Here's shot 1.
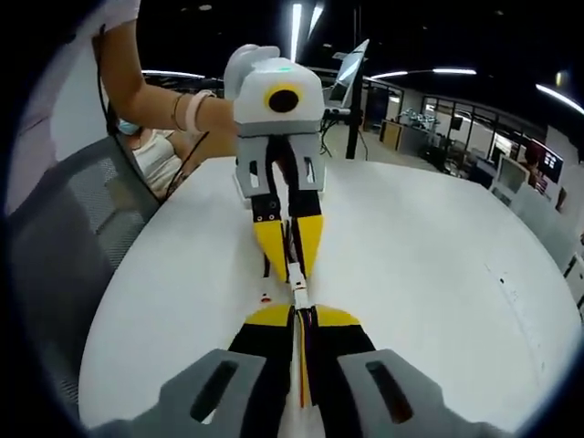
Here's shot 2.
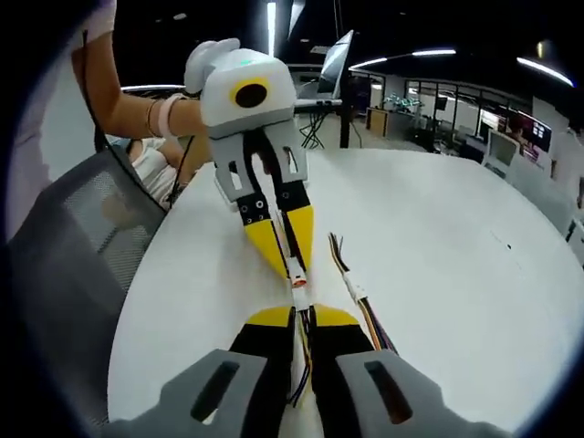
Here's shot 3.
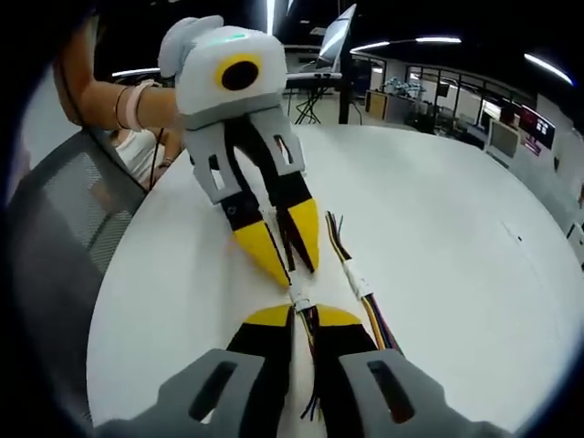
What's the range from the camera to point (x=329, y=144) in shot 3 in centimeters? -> It's roughly 37.1 cm from the lens.
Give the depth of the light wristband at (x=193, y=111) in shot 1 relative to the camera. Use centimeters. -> I'd estimate 20.1 cm.
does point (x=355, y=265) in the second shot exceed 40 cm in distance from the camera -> No.
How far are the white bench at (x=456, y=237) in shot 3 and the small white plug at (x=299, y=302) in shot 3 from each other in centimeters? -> I'd say 19.8 cm.
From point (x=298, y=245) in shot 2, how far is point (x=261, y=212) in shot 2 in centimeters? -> 3.9 cm or so.
